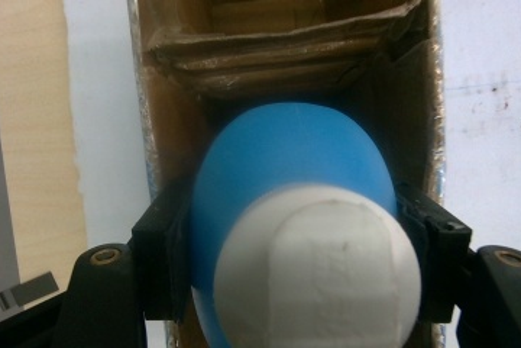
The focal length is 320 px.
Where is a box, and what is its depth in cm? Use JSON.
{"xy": [235, 54], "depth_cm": 13.4}
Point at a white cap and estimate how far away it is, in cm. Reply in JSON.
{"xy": [317, 279], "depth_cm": 5.4}
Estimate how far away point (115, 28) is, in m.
0.28
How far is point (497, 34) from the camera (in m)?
0.27
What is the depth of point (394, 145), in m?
0.13
